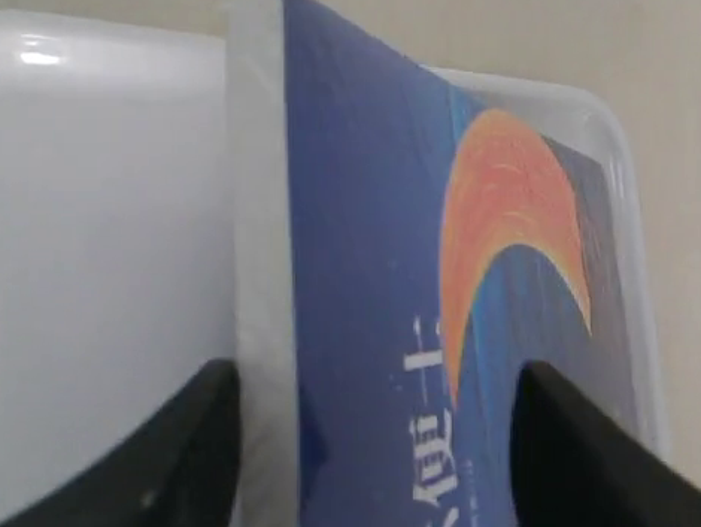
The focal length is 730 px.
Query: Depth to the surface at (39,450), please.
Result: 19.5cm.
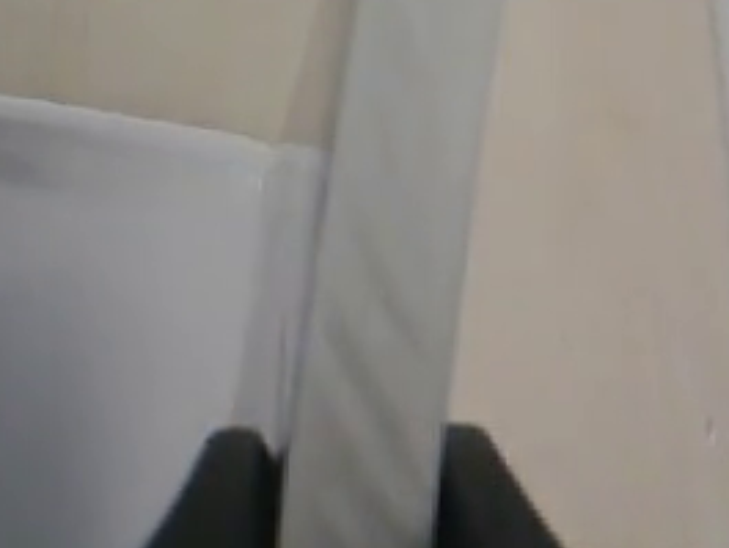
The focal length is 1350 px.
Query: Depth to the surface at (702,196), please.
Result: 52.5cm.
